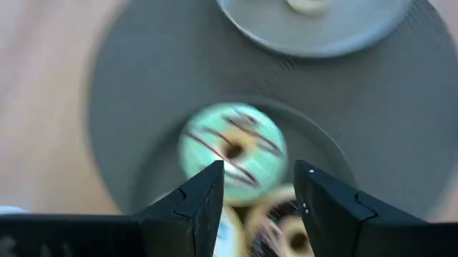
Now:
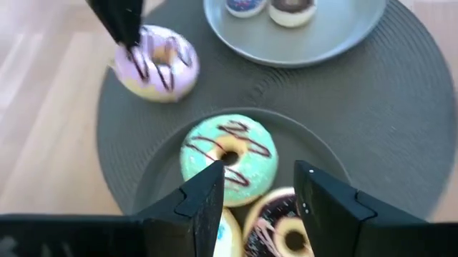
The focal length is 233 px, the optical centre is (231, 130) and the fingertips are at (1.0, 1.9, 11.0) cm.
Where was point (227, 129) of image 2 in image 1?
[233, 122]
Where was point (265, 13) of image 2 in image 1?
out of view
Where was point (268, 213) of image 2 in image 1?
[273, 211]
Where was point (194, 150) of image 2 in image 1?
[197, 142]
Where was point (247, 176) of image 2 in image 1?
[253, 173]
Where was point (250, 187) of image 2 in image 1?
[254, 184]
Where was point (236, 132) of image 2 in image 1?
[243, 125]
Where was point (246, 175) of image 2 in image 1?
[251, 171]
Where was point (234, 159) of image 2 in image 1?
[239, 154]
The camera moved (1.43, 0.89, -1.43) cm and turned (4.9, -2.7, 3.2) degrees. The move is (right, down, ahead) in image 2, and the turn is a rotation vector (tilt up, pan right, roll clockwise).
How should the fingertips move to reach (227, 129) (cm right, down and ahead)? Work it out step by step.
In image 1: (233, 122)
Lens distortion: small
With the camera's turn undone = (233, 122) rotated by (-4.9, 2.7, -3.2) degrees = (244, 142)
Parallax in x = 244 − 227 = 17 px
Pixels from centre = 244 − 231 = 13 px
Depth = (focal length × move right − pixels from centre × move ahead) ÷ parallax = (233 × 1.43 − 13 × (-1.43)) ÷ 17 = (333.19 − (-18.59)) ÷ 17 = 351.78 ÷ 17 = 20.7 cm
Right of the camera = (x − centre x) × depth ÷ focal length = (227 − 231) × 20.7 ÷ 233 = -0.4 cm
Down from the camera = (y − centre y) × depth ÷ focal length = (129 − 130) × 20.7 ÷ 233 = -0.1 cm
From the fingertips = (right, down, depth) − fingertips = (-0.4, -0.1, 20.7) − (1.0, 1.9, 11.0) = (-1.4, -2.0, 9.7) cm
Between the fingers? no
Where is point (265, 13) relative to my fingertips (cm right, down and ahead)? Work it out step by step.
In image 1: out of view, so can't triangulate
Estimated depth ≈ 27.8 cm
Right of the camera ≈ 4.2 cm
Down from the camera ≈ -14.2 cm
From the fingertips = (right, down, depth) − fingertips = (4.2, -14.2, 27.8) − (1.0, 1.9, 11.0) = (3.2, -16.1, 16.8) cm
Between the fingers? no
